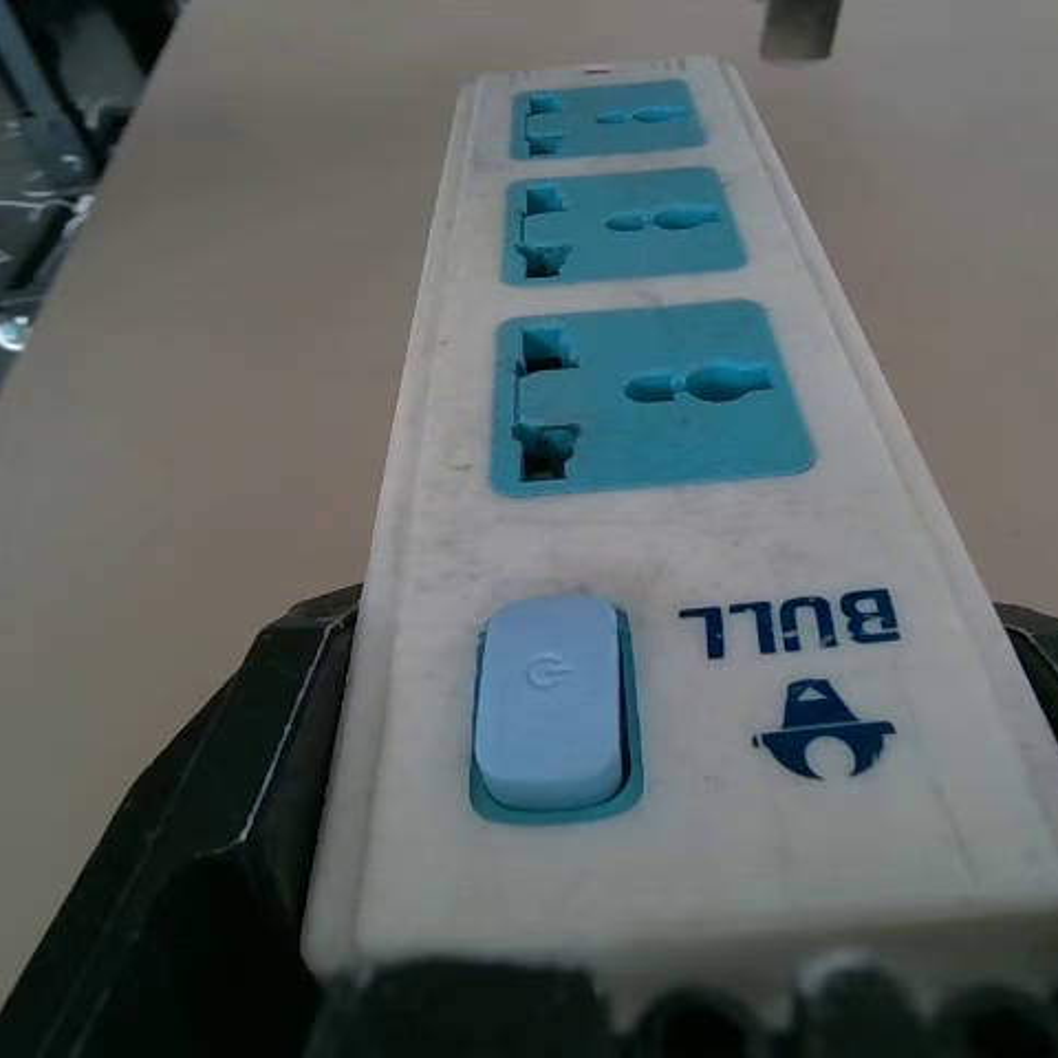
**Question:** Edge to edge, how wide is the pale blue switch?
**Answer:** Roughly 1.1 cm.

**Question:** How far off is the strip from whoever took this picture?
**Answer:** Maybe 9.2 cm.

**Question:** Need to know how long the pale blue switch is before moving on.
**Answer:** It's about 1.7 cm long.

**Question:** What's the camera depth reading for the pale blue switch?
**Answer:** Looks like 6.7 cm.

